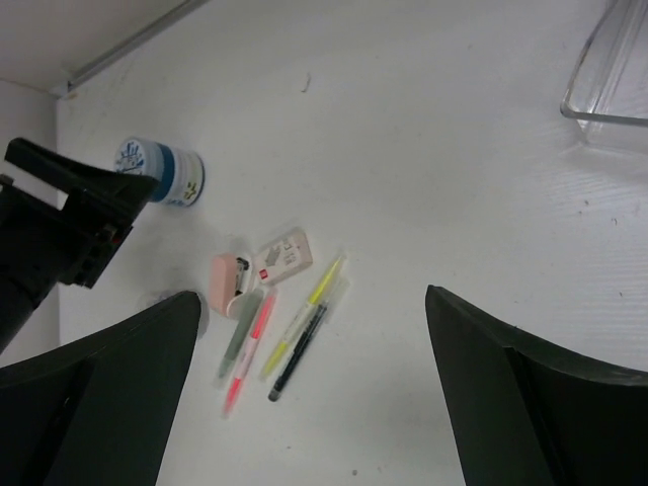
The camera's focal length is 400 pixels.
| the small white box at (281, 258) width, estimated | 3 cm |
| depth at the small white box at (281, 258) | 36 cm |
| measured distance the small white box at (281, 258) to the yellow pen at (329, 277) | 5 cm |
